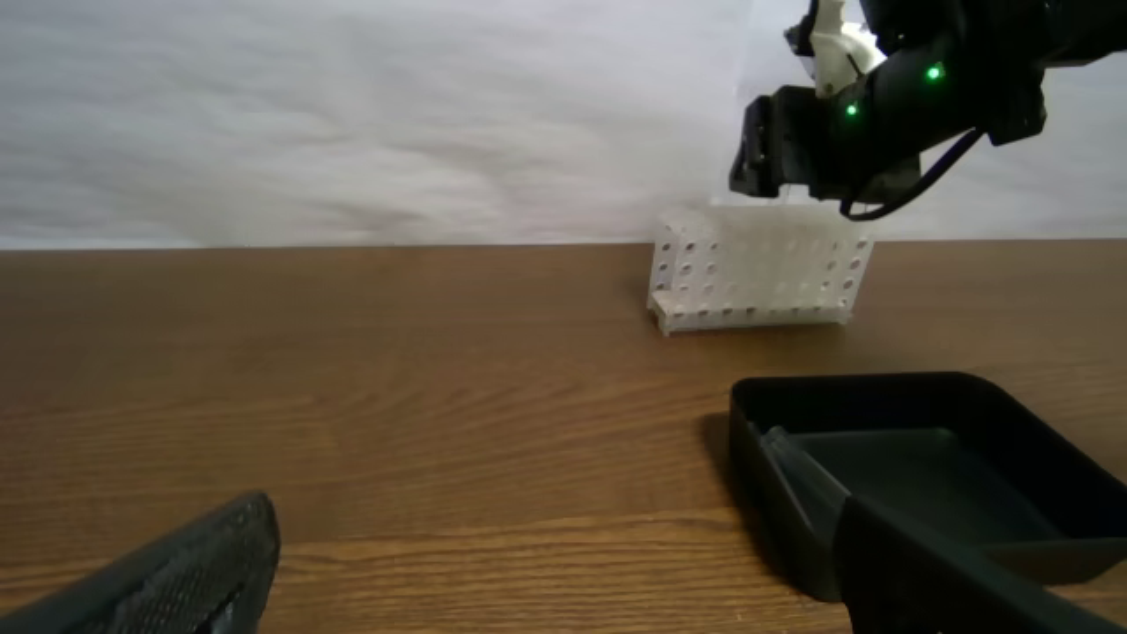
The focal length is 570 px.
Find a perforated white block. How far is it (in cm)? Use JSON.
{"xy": [759, 275], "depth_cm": 47.9}
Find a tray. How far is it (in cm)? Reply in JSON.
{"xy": [916, 467], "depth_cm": 35.8}
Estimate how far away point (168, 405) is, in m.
0.378
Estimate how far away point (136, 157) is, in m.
0.543
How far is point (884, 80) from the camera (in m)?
0.312
